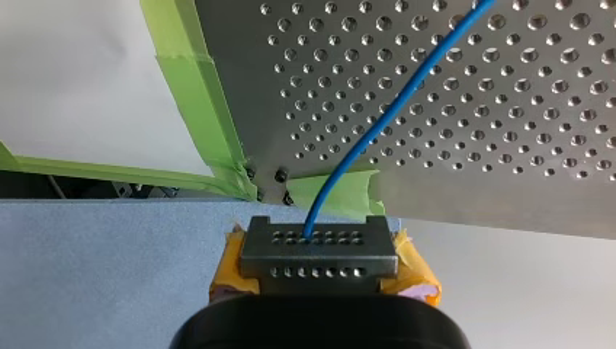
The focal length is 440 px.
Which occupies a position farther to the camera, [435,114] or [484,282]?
[484,282]

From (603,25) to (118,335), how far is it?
23.76 inches

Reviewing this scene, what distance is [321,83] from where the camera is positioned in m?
0.30

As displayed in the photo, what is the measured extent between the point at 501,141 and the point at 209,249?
30.6 cm

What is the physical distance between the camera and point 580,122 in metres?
0.27

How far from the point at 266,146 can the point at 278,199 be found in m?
0.07

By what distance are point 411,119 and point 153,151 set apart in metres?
0.24

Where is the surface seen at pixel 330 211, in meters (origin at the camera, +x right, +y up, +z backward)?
(0.018, -0.022, -0.390)

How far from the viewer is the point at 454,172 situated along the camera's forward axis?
12.88 inches

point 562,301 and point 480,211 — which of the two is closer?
point 480,211

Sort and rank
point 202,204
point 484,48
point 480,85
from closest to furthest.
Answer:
point 484,48 → point 480,85 → point 202,204

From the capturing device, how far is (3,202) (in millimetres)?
450

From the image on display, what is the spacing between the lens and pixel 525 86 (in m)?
0.26

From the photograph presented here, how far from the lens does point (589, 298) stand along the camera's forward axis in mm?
684

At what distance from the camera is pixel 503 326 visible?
761mm

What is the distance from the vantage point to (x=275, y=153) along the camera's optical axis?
361 mm

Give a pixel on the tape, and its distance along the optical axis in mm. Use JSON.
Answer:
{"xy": [189, 87], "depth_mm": 332}

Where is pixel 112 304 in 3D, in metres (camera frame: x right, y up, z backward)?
(-0.240, -0.143, -0.536)

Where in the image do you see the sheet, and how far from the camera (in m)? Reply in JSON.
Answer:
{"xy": [109, 278], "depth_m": 0.504}
